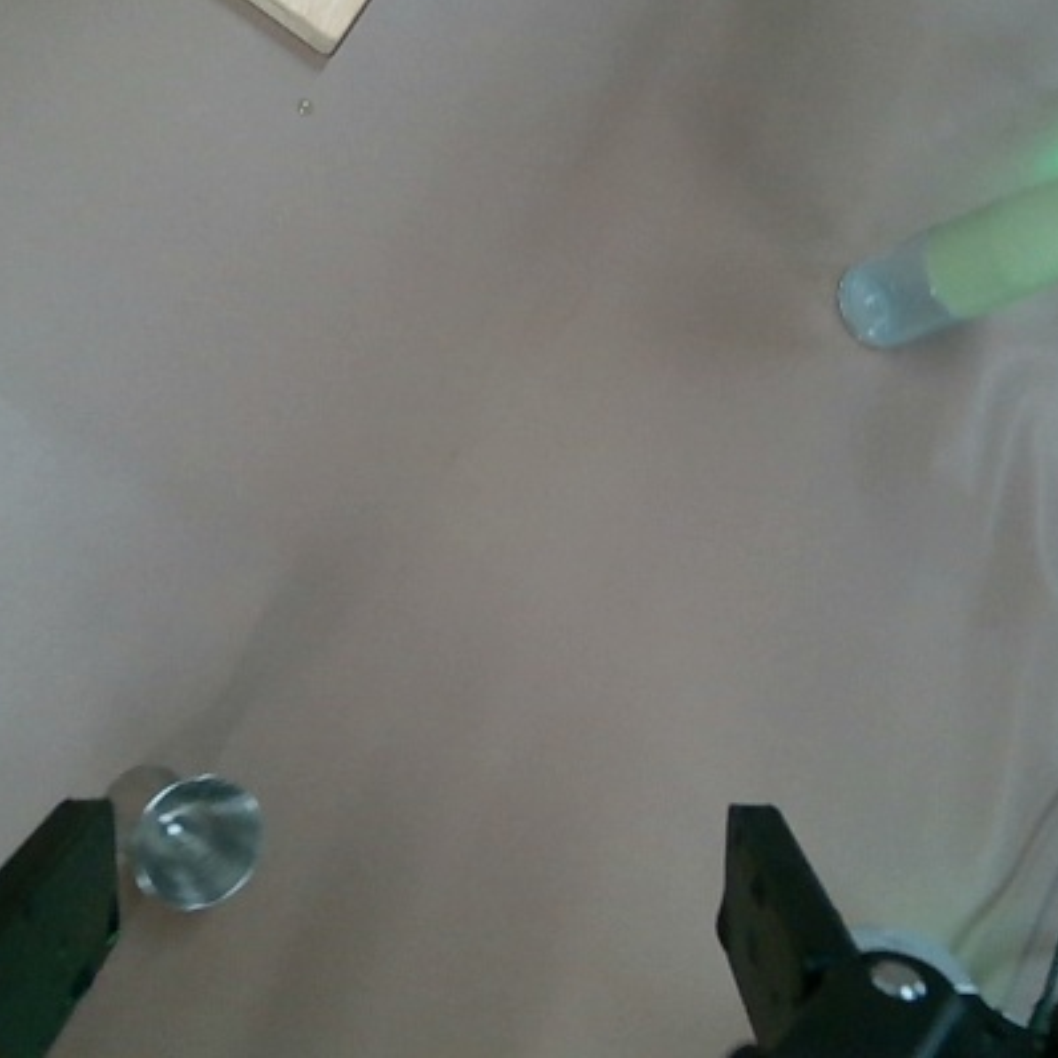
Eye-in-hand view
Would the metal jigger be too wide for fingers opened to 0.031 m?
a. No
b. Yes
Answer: b.
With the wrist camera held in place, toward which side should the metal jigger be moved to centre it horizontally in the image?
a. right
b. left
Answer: a.
